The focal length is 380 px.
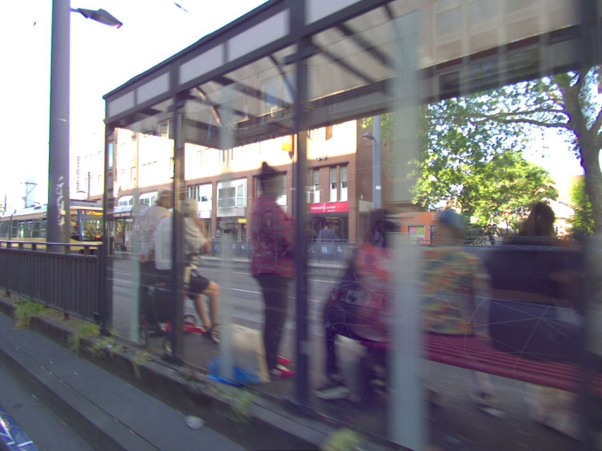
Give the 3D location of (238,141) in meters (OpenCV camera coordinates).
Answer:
(-0.45, -0.59, 2.68)

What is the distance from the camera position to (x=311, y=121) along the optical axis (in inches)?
87.7

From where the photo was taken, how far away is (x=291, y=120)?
216cm

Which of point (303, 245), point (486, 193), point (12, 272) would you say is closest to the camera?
point (303, 245)

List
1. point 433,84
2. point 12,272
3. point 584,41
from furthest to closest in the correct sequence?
point 12,272
point 433,84
point 584,41

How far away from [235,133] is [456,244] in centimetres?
161

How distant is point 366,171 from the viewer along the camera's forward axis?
1038 inches

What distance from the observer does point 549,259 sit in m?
1.76

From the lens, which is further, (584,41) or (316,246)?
(316,246)

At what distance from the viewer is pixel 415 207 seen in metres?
1.79

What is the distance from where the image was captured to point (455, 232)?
2.19 meters

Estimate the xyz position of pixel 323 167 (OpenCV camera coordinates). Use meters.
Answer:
(0.13, -0.32, 2.12)

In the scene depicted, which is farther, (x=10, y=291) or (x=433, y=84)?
(x=10, y=291)

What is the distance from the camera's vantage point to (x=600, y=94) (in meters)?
1.36

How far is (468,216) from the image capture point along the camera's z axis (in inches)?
84.9

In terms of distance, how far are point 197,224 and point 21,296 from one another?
204 inches

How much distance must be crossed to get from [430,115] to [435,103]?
56 millimetres

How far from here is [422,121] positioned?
1778mm

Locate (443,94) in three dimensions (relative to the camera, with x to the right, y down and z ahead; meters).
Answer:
(0.66, -0.60, 1.76)

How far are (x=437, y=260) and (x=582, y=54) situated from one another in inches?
45.6

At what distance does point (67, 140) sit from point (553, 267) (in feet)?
20.6

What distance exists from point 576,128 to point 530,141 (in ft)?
20.4

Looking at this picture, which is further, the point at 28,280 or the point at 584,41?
the point at 28,280
